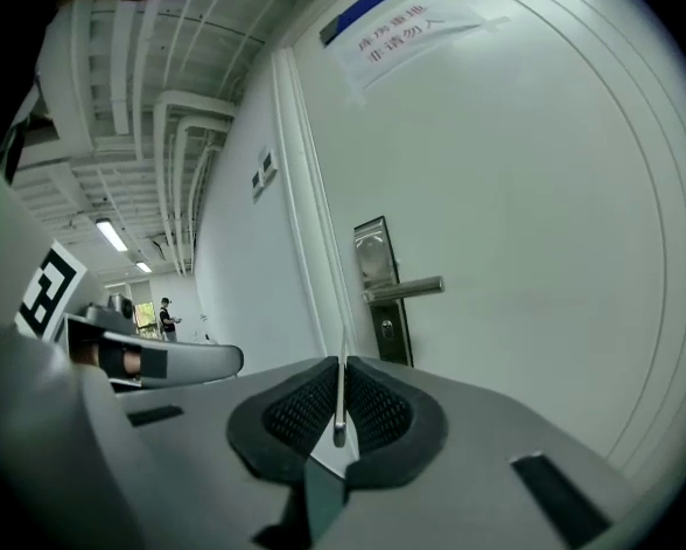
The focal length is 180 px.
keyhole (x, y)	(386, 326)
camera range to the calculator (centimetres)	No calculator in view
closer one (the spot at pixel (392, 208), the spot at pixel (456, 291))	spot at pixel (456, 291)
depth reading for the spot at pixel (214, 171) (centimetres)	121.7
